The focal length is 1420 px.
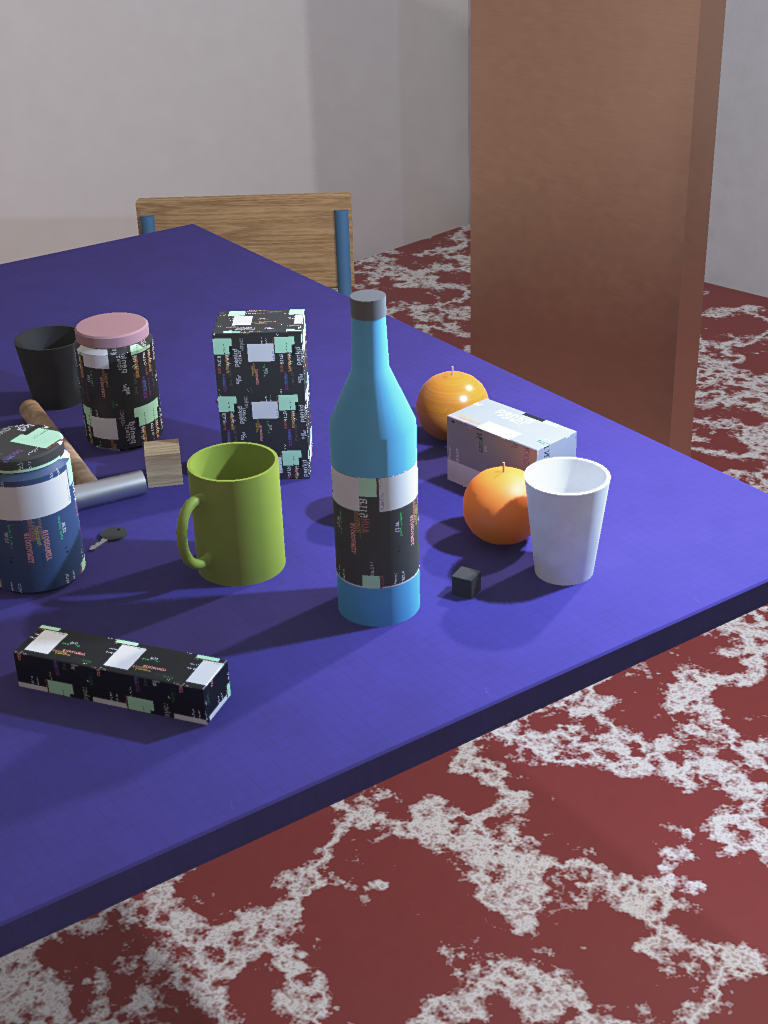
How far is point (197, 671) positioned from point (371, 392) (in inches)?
10.79

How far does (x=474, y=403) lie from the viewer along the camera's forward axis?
1.593m

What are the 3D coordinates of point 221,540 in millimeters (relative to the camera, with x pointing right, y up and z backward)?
(-153, -27, -1339)

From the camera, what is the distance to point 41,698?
120.5 cm

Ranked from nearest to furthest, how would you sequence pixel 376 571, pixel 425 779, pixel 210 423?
pixel 376 571 → pixel 210 423 → pixel 425 779

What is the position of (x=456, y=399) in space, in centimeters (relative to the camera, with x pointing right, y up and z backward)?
(8.1, 12.5, -158.7)

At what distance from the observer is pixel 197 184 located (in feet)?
14.813

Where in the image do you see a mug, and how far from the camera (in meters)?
(234,514), 1.325 meters

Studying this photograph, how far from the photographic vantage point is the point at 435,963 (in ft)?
6.981

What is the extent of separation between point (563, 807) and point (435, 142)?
336.0 cm

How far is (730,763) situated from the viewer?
2527 mm

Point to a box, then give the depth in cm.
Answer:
(265, 384), 150.8 cm

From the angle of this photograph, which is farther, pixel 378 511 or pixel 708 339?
pixel 708 339

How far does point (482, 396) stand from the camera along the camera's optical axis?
5.262 ft

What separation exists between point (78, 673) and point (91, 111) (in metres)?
3.298

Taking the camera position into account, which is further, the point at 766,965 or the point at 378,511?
the point at 766,965

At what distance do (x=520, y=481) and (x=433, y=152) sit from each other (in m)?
4.065

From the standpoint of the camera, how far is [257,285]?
2.146 meters

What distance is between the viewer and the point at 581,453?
1.597m
